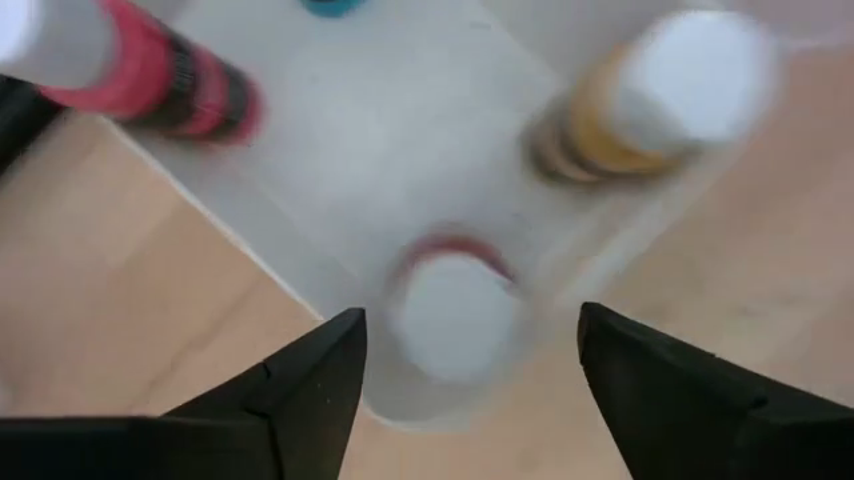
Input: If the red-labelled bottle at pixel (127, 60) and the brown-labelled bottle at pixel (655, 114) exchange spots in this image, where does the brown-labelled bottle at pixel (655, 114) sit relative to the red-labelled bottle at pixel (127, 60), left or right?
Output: left
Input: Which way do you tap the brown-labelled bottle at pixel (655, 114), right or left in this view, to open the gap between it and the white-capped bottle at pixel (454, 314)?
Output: right
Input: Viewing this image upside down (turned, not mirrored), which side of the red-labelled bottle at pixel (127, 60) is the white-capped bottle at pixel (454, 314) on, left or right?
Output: left
